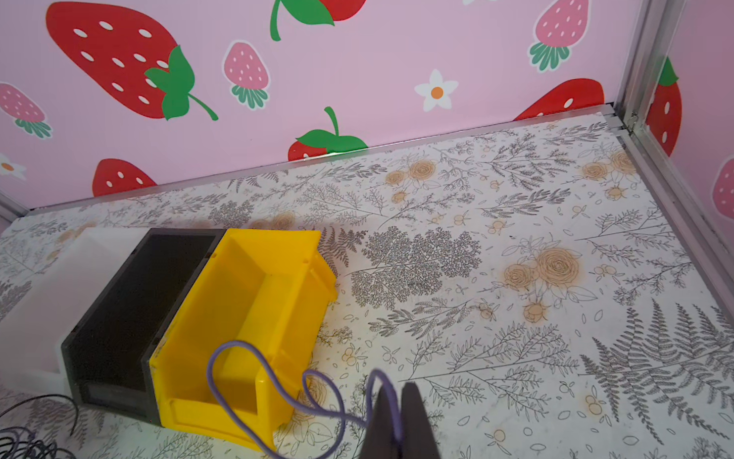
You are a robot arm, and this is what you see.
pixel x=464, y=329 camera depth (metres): 0.32
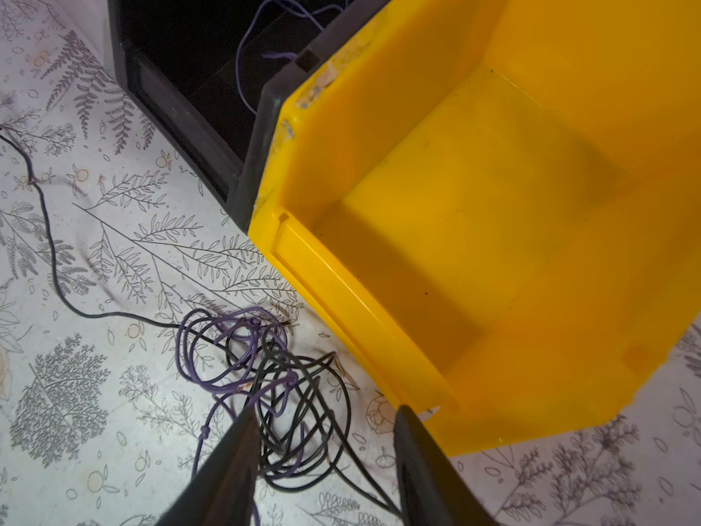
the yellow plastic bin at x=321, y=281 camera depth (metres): 0.13
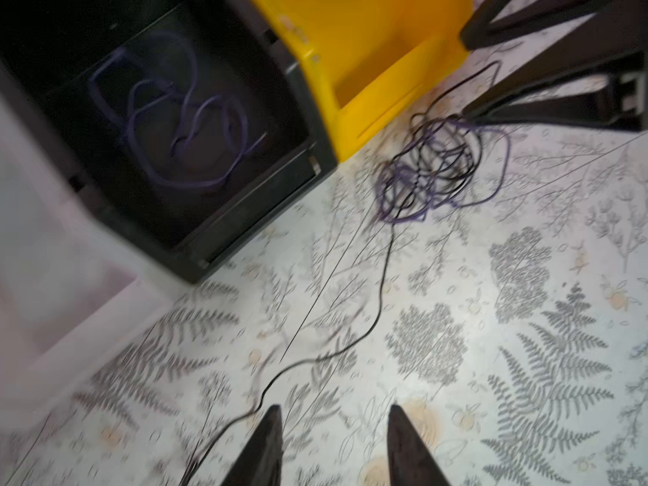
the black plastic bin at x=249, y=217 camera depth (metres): 0.18
